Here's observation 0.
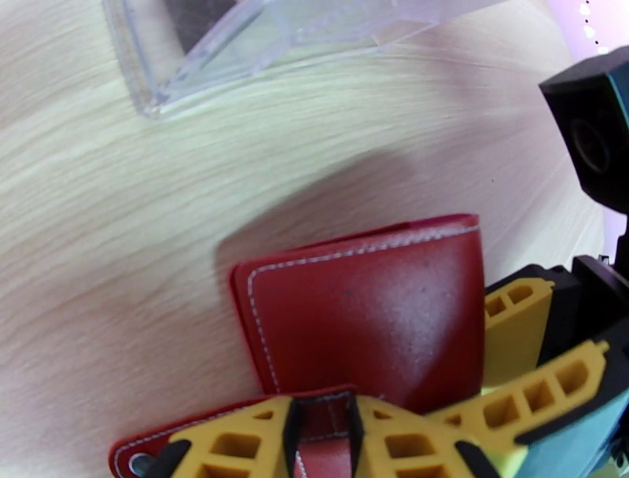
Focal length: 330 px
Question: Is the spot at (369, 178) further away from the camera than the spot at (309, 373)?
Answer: Yes

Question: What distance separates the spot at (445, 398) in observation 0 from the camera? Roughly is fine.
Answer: 9 cm

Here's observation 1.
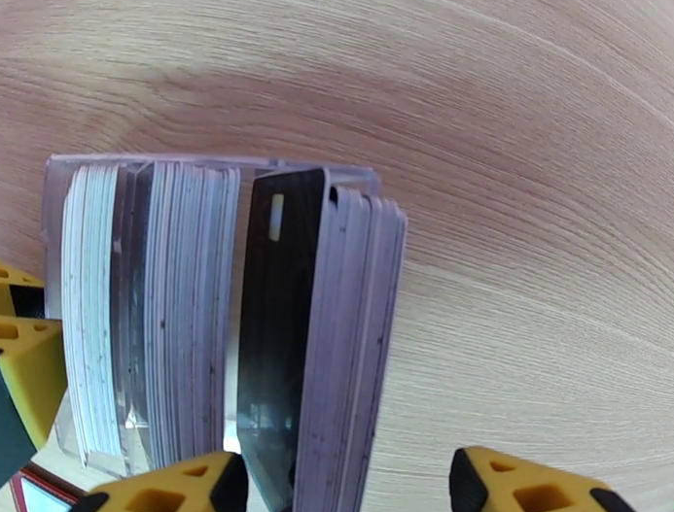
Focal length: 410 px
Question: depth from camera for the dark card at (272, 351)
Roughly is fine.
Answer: 9 cm

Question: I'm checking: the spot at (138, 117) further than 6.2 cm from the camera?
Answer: Yes

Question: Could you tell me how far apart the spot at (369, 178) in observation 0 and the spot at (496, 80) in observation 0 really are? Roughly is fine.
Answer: 14 cm

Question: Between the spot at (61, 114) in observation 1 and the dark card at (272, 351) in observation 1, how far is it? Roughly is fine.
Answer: 14 cm

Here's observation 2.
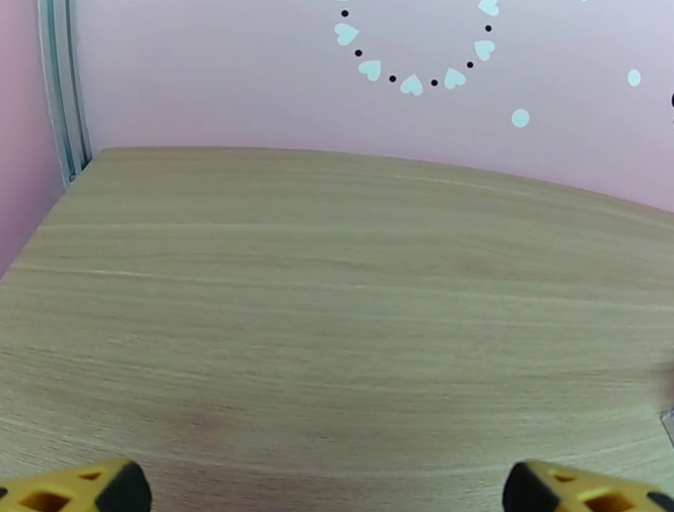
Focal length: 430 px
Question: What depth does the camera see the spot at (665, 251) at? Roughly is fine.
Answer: 39 cm

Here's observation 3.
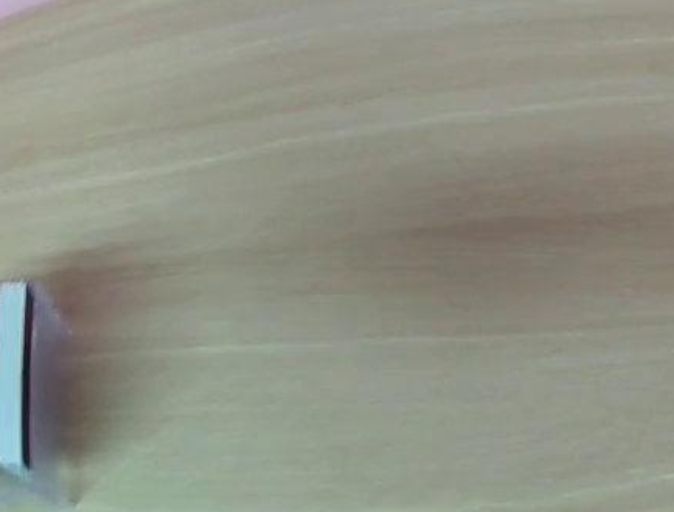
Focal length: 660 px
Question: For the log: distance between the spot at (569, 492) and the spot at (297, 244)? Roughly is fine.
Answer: 19 cm

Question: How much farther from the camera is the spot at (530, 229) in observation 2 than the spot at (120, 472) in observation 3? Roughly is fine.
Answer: 6 cm

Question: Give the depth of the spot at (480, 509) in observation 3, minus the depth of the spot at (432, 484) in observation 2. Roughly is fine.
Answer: 9 cm

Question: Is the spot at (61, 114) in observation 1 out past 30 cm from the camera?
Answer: No

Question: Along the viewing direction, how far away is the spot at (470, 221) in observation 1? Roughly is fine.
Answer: 16 cm

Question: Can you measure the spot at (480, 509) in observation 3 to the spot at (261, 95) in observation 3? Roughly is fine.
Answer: 27 cm

